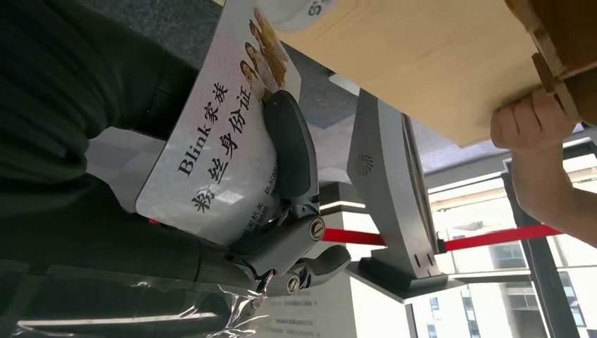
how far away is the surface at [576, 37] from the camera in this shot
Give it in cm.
12.4 cm.
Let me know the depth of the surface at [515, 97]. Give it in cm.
37.4 cm.
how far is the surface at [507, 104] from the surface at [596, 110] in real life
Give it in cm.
29.0 cm.
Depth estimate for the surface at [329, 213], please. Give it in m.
3.583 m.
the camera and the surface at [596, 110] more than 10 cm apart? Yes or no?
Yes.
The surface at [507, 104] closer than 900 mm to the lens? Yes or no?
Yes.
